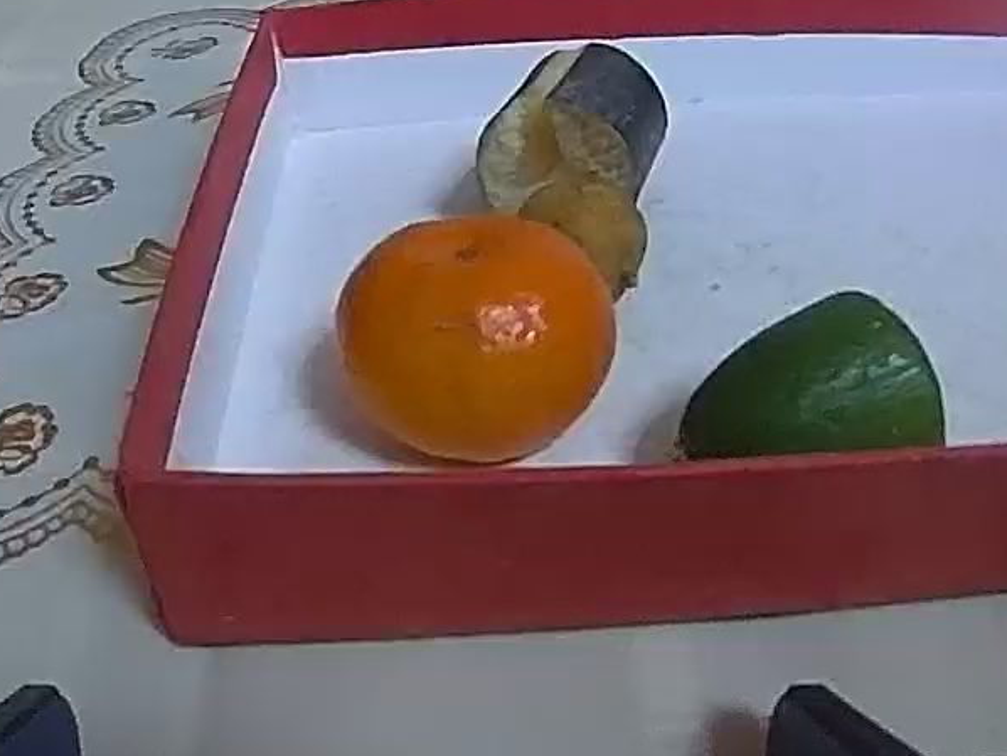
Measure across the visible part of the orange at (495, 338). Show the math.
True span ≈ 4.4 cm
Edges: (337, 338), (613, 338)
Span in pixels = 613 - 337 = 276 px
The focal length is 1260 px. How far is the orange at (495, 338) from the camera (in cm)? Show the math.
Distance from the camera = focal length * true span / span in pixels = 1260 * 4.4 / 276 = 20.1 cm
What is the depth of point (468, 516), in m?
0.161
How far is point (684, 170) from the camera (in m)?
0.284
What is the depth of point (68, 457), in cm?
22.2
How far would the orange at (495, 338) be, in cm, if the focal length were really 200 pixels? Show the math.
Distance from the camera = focal length * true span / span in pixels = 200 * 4.4 / 276 = 3.2 cm
